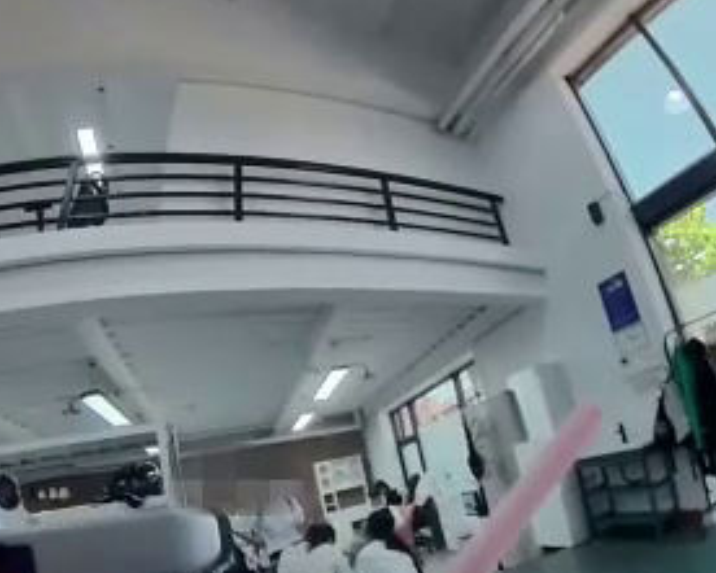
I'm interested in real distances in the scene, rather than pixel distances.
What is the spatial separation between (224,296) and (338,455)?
4289 millimetres

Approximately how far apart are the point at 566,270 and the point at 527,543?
106.98 inches

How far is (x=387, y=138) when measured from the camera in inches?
170.27

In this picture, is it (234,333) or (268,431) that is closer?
(234,333)

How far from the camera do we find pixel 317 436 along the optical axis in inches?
246.43

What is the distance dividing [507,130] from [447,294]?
7.349 ft

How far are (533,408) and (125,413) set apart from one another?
4404mm

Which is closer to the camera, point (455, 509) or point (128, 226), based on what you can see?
point (128, 226)

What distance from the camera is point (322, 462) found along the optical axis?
6.036 metres

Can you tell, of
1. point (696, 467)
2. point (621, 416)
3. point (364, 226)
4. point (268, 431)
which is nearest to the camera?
point (696, 467)

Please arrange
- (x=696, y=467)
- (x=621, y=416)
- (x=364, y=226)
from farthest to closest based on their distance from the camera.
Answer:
(x=364, y=226), (x=621, y=416), (x=696, y=467)

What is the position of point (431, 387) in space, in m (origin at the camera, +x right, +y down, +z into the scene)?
(1.038, 1.433, 5.463)

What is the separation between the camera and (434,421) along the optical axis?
5.401 meters

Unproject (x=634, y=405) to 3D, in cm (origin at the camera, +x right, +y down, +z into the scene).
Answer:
(215.5, 84.5, 247.8)

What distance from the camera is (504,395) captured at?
355.2 cm

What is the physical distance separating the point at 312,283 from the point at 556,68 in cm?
329.1

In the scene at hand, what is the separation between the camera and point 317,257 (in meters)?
3.029

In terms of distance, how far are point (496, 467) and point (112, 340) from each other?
3.799 metres

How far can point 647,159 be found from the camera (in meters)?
2.911

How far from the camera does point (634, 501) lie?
2.238 metres

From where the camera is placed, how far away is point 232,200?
10.878 feet

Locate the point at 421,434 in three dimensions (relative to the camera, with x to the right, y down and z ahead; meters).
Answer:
(0.920, 2.235, 5.655)

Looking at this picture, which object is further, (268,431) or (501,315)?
(268,431)
